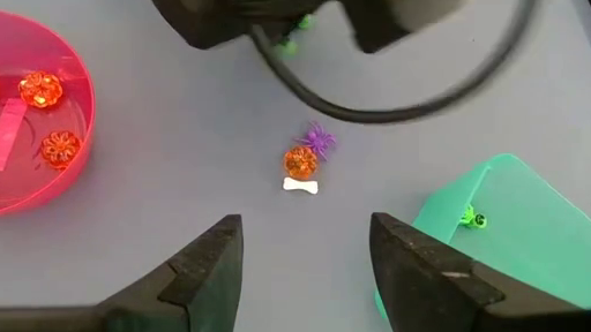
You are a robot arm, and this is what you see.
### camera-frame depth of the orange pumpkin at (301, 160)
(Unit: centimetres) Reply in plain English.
Looking through the camera, the orange pumpkin at (301, 160) is about 27 centimeters away.

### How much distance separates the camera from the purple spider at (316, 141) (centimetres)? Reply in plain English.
The purple spider at (316, 141) is at a depth of 28 centimeters.

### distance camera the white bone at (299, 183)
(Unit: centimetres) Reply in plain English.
Seen from the camera, the white bone at (299, 183) lies at a depth of 27 centimeters.

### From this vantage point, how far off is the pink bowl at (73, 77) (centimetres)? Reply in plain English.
The depth of the pink bowl at (73, 77) is 23 centimeters.

